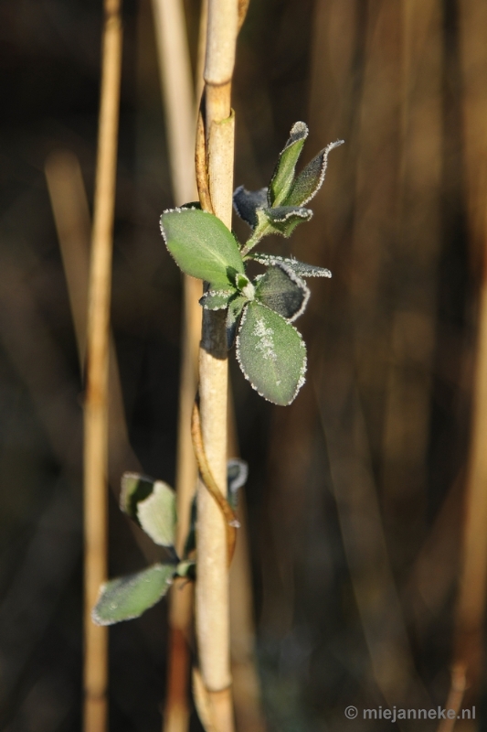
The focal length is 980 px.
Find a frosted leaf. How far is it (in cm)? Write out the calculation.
Position in the image: (270, 353)
Edge pixels: (252, 302), (289, 403)
Apparent span = √((289 - 252)² + (403 - 302)²) = 108 px
True span ≈ 2.3 cm
Distance from the camera = focal length · true span / apparent span = 980 · 2.3 / 108 = 20.9 cm
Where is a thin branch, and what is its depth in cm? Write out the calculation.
Position in the image: (213, 483)
Edge pixels: (195, 403), (229, 564)
Apparent span = √((229 - 195)² + (564 - 403)²) = 165 px
True span ≈ 4.0 cm
Distance from the camera = focal length · true span / apparent span = 980 · 4.0 / 165 = 23.8 cm
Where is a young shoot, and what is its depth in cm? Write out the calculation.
Position in the image: (268, 289)
Edge pixels: (259, 393), (292, 127)
Apparent span = √((292 - 259)² + (393 - 127)²) = 268 px
True span ≈ 5.7 cm
Distance from the camera = focal length · true span / apparent span = 980 · 5.7 / 268 = 20.8 cm
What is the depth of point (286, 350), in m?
0.208
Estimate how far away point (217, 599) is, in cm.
24.9
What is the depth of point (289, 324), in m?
0.210
